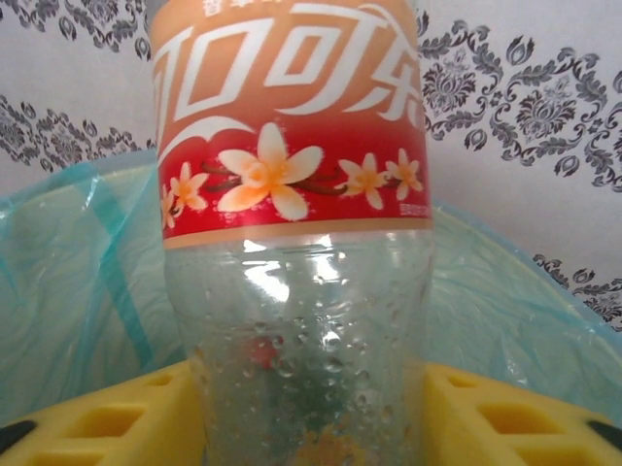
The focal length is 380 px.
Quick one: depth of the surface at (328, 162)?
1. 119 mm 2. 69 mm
2
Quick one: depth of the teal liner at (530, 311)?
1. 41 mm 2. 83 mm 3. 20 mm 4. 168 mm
4
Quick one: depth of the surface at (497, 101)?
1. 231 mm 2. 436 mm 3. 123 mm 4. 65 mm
1
